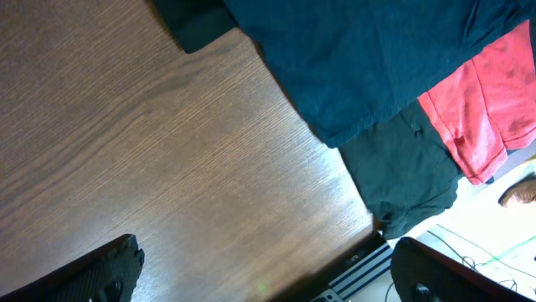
The navy garment at (358, 54) is placed, relative to the red cloth at (479, 105), to the left in this shot.
Horizontal centring requires the dark blackish garment at (404, 171) to move toward the left.
Considering only the image's vertical axis, the way the navy garment at (358, 54) lies from the dark blackish garment at (404, 171) is up.
